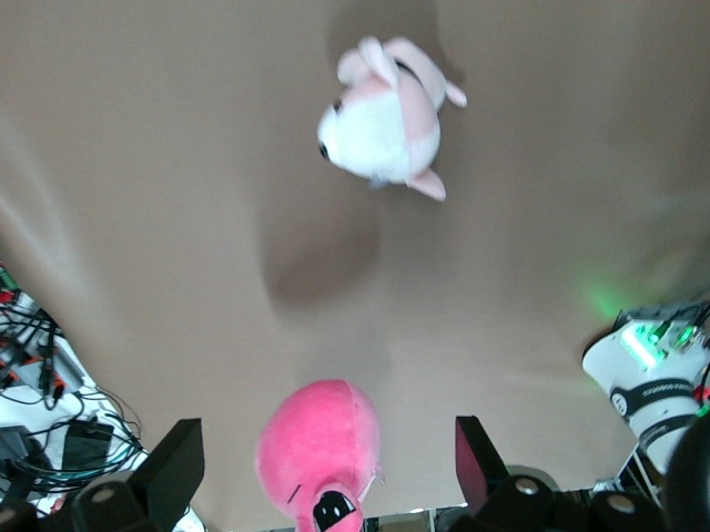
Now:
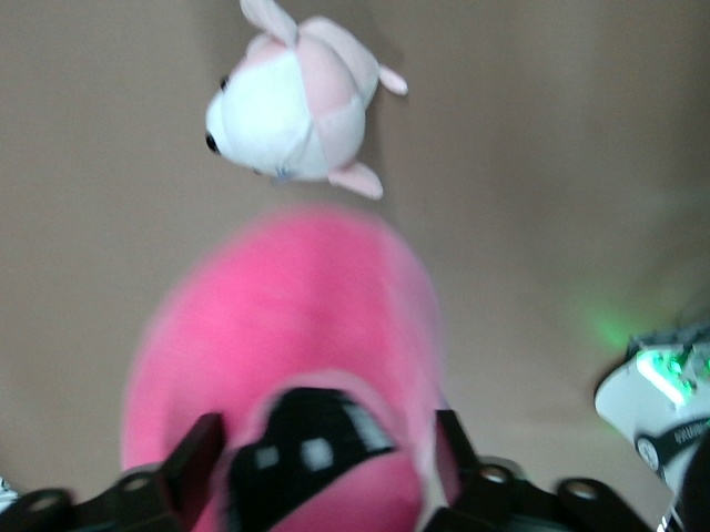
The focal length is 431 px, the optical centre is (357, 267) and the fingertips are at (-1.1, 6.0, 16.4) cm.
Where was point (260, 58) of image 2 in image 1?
[367, 91]
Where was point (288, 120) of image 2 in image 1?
[389, 144]
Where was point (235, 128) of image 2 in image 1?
[346, 145]
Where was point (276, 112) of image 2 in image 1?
[380, 138]
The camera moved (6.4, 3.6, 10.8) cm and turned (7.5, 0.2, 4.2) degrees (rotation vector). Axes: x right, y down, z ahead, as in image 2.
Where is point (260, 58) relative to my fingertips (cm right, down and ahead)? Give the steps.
Match in image 1: (367, 91)
Lens distortion: small
Without the rotation = (367, 91) rotated by (-7.5, -0.2, -4.2) degrees = (355, 154)
Disparity in y = 154 − 58 = 96 px
Pixels from centre = 154 − 267 = -113 px
Depth = (focal length × move down − pixels from centre × move ahead) ÷ disparity = (431 × 3.6 − (-113) × 10.8) ÷ 96 = (1551.6 − (-1220.4)) ÷ 96 = 2772 ÷ 96 = 28.9 cm
Right of the camera ≈ -6.6 cm
Down from the camera ≈ -14.2 cm
Offset = (right, down, depth) − fingertips = (-6.6, -14.2, 28.9) − (-1.1, 6.0, 16.4) = (-5.5, -20.2, 12.5) cm
Between the fingers? no
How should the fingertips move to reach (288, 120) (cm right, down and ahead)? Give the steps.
Match in image 1: (389, 144)
Lens distortion: small
Without the rotation = (389, 144) rotated by (-7.5, -0.2, -4.2) degrees = (380, 201)
Disparity in x = 380 − 288 = 92 px
Pixels from centre = 380 − 357 = 23 px
Depth = (focal length × move right − pixels from centre × move ahead) ÷ disparity = (431 × 6.4 − 23 × 10.8) ÷ 92 = (2758.4 − 248.4) ÷ 92 = 2510 ÷ 92 = 27.3 cm
Right of the camera = (x − centre x) × depth ÷ focal length = (288 − 357) × 27.3 ÷ 431 = -4.4 cm
Down from the camera = (y − centre y) × depth ÷ focal length = (120 − 267) × 27.3 ÷ 431 = -9.3 cm
Offset = (right, down, depth) − fingertips = (-4.4, -9.3, 27.3) − (-1.1, 6.0, 16.4) = (-3.3, -15.3, 10.9) cm
Between the fingers? no
